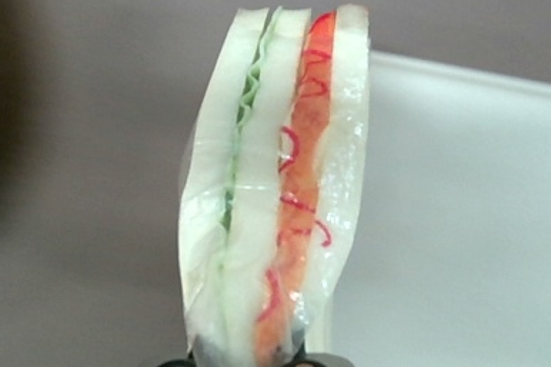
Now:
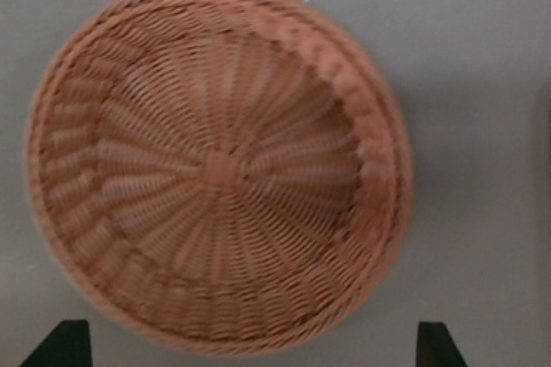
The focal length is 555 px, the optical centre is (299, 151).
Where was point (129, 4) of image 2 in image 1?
out of view
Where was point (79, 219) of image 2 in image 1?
out of view
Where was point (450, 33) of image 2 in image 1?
out of view
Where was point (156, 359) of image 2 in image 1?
out of view
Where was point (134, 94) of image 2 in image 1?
out of view
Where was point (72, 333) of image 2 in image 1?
on the gripper
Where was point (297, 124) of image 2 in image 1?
out of view
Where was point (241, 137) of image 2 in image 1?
out of view
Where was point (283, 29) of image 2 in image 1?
out of view
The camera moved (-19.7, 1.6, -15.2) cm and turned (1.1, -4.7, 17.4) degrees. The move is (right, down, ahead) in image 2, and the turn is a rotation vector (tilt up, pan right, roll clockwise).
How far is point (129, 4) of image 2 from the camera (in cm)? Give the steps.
Match in image 1: out of view, so can't triangulate
Depth ~ 38.2 cm
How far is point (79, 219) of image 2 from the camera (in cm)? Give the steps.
Match in image 1: out of view, so can't triangulate
Depth ~ 45.3 cm
